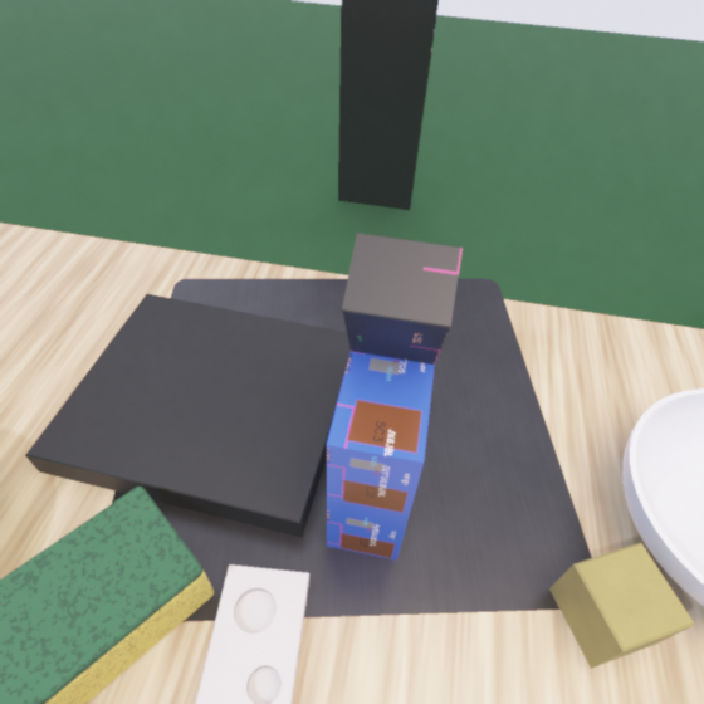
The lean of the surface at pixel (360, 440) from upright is 90 degrees.
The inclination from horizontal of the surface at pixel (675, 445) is 42 degrees.
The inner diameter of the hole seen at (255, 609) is 22 mm.
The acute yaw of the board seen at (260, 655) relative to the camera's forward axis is 3 degrees.
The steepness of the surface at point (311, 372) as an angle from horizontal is 0 degrees.
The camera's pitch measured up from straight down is 42 degrees.
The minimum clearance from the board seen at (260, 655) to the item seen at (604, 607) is 132 mm.
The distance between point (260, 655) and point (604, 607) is 165 mm.
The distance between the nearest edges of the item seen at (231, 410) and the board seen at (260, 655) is 22 mm.
